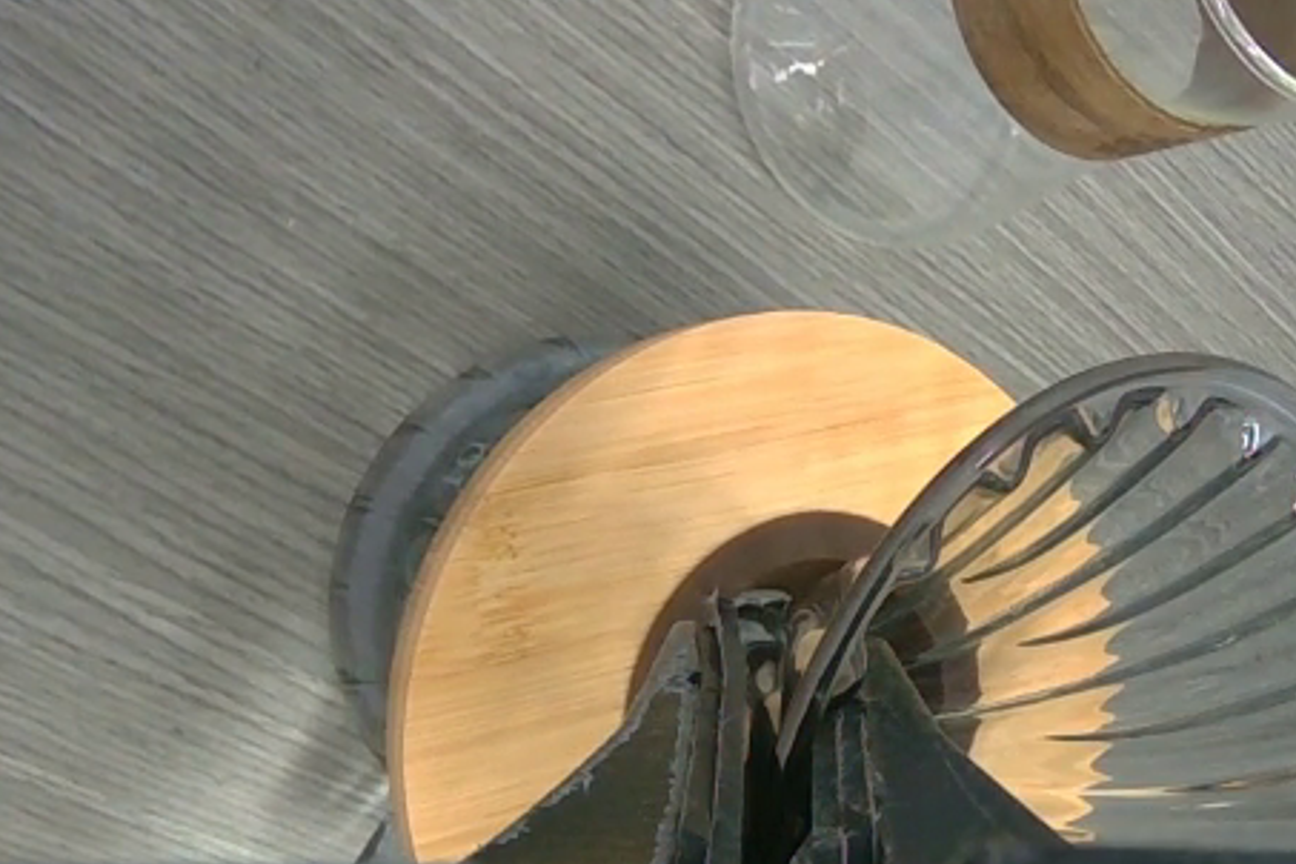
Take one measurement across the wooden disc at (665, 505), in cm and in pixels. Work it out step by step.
Actual span ≈ 9.1 cm
Edge pixels: (390, 717), (896, 329)
Span in pixels = √((896 − 390)² + (717 − 329)²) = 638 px
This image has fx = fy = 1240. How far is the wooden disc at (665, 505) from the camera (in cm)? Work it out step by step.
Distance from the camera = focal length × actual span ÷ span in pixels = 1240 × 9.1 ÷ 638 = 17.7 cm
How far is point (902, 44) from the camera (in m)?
0.31
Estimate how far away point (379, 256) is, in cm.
25.3
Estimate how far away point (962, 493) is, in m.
0.14
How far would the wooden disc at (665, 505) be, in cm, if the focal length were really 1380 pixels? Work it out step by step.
Distance from the camera = focal length × actual span ÷ span in pixels = 1380 × 9.1 ÷ 638 = 19.7 cm
